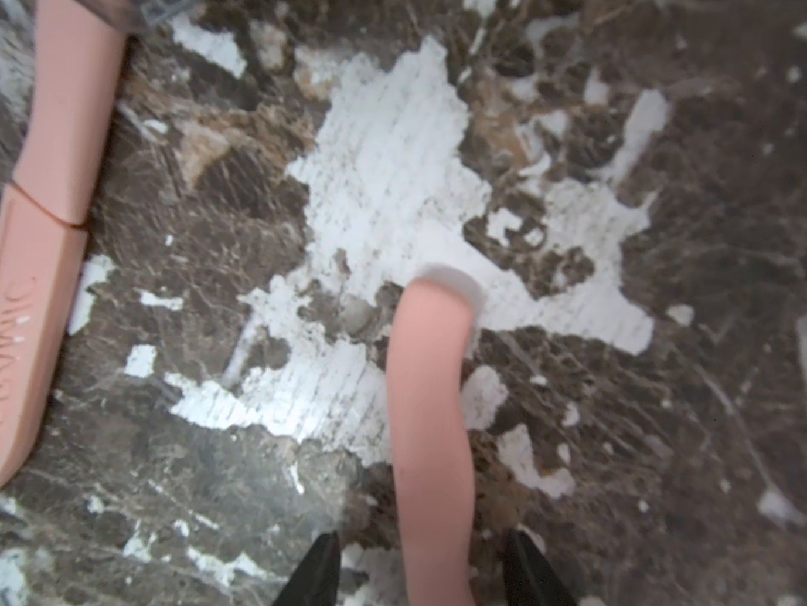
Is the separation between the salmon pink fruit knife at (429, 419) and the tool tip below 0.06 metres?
yes
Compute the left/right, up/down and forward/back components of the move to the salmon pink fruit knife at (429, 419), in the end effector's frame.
right 0.002 metres, up 0.030 metres and forward 0.012 metres
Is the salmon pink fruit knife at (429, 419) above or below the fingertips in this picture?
above
